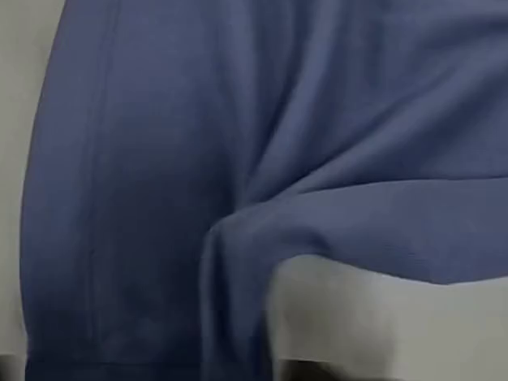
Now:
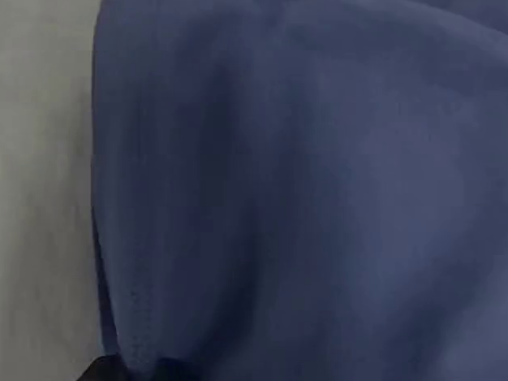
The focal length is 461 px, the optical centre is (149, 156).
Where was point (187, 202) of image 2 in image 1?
out of view
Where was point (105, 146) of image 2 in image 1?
out of view
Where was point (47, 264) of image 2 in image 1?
out of view
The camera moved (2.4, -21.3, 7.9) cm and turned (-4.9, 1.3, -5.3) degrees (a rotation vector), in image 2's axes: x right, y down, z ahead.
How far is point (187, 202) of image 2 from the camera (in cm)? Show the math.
Match in image 1: out of view, so can't triangulate
Depth by eye ≈ 13.2 cm
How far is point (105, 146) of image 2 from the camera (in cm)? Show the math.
Match in image 1: out of view, so can't triangulate
Depth by eye ≈ 13.8 cm
